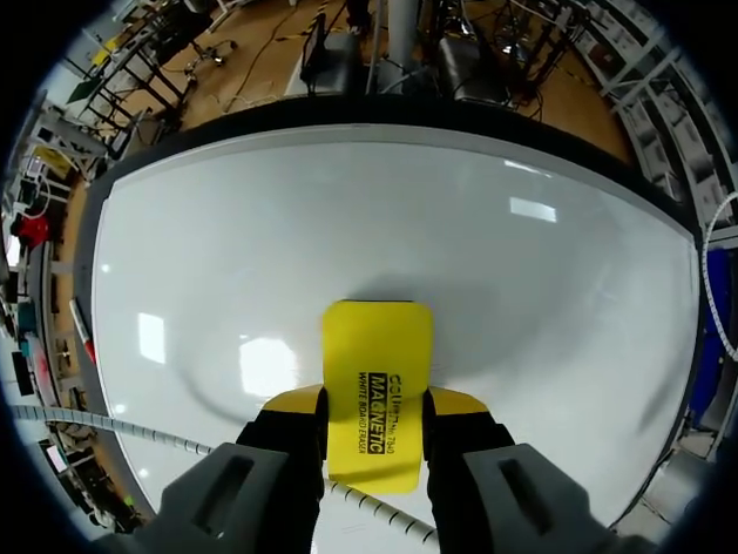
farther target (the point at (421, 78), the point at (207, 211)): The point at (421, 78).
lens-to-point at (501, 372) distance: 5.0 inches.
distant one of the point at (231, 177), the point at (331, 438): The point at (231, 177).
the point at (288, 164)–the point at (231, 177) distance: 1.8 inches.
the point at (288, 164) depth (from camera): 5.8 inches.
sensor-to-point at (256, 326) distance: 5.5 inches.
